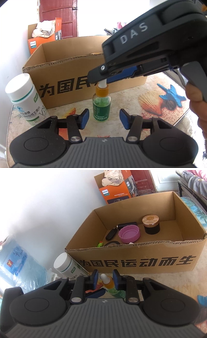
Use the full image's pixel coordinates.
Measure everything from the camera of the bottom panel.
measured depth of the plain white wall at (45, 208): 75.2 centimeters
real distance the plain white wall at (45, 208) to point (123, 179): 97.1 centimeters
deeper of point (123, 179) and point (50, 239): Point (123, 179)
